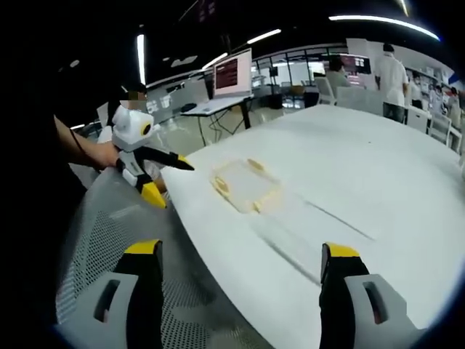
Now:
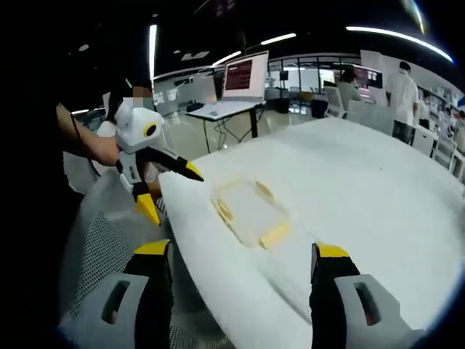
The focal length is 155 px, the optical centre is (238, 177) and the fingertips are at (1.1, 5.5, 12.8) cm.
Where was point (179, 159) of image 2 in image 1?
[170, 153]
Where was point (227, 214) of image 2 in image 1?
[223, 187]
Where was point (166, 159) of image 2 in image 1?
[160, 155]
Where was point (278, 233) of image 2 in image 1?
[271, 199]
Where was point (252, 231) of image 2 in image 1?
[247, 200]
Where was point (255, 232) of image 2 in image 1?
[250, 200]
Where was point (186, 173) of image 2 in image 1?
[179, 165]
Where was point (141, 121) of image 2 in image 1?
[137, 122]
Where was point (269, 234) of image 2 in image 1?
[262, 201]
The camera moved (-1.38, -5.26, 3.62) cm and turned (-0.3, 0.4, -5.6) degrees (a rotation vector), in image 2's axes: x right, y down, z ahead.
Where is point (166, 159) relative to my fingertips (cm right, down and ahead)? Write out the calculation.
Match in image 1: (160, 155)
Lens distortion: too large to triangulate
Depth by eye ≈ 27.2 cm
Right of the camera ≈ -13.8 cm
Down from the camera ≈ -3.3 cm
From the fingertips = (right, down, depth) - fingertips = (-13.8, -3.3, 27.2) - (1.1, 5.5, 12.8) = (-14.9, -8.8, 14.4) cm
Would the fingertips close on that exact spot? no
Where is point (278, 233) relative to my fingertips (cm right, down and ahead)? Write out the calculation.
Match in image 1: (271, 199)
Lens distortion: too large to triangulate
Depth by eye ≈ 25.4 cm
Right of the camera ≈ 7.1 cm
Down from the camera ≈ 10.0 cm
From the fingertips = (right, down, depth) - fingertips = (7.1, 10.0, 25.4) - (1.1, 5.5, 12.8) = (6.0, 4.5, 12.6) cm
Would the fingertips close on that exact spot? no
